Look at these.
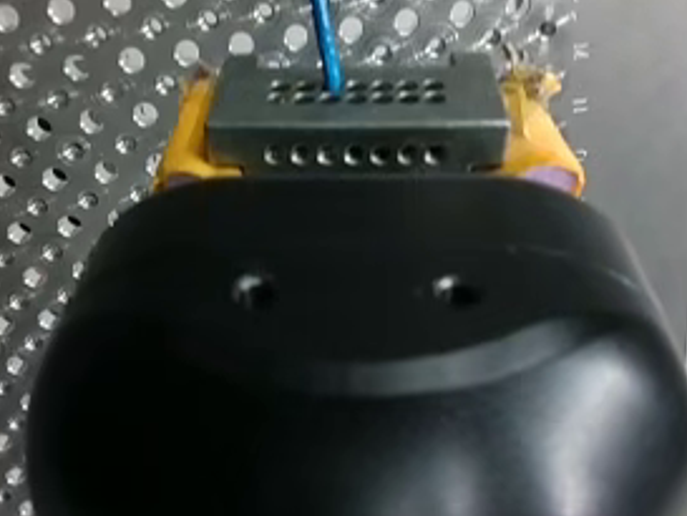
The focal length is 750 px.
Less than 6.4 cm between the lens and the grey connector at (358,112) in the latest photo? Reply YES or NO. NO
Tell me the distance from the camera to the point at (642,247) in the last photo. Approx. 32.1 cm
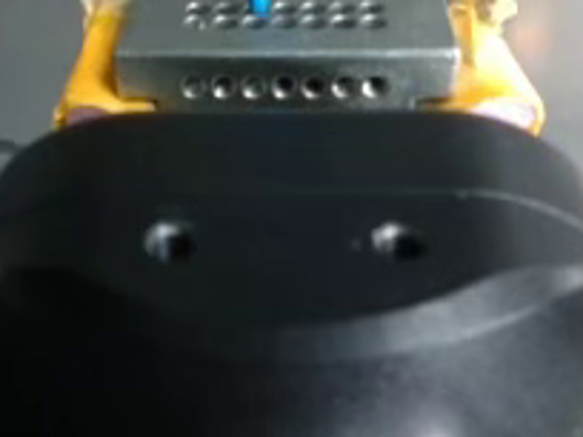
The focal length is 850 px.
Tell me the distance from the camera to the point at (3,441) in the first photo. Approx. 34.8 cm
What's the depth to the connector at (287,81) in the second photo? Approx. 12.0 cm
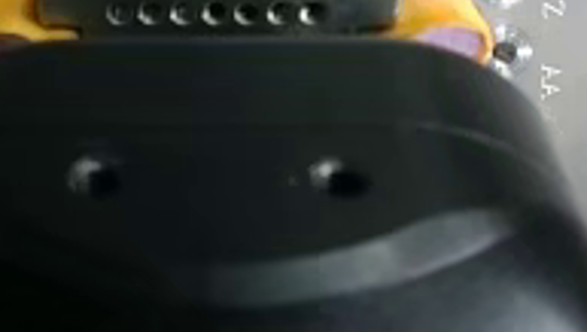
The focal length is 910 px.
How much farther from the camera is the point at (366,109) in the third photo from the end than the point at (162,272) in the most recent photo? 5.0 cm
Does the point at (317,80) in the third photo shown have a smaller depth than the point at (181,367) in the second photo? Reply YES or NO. NO
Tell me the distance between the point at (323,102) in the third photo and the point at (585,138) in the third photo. Approx. 18.7 cm
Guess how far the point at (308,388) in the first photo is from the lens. Approx. 6.8 cm
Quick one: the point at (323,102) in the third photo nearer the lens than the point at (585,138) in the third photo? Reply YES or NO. YES
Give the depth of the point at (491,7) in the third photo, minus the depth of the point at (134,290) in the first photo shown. 16.7 cm
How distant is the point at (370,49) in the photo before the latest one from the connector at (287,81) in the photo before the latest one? Approx. 1.2 cm
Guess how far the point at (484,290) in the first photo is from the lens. Approx. 7.6 cm
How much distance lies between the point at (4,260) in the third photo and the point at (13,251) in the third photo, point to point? Approx. 0.1 cm
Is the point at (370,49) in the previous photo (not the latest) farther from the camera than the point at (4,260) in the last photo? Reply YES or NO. YES
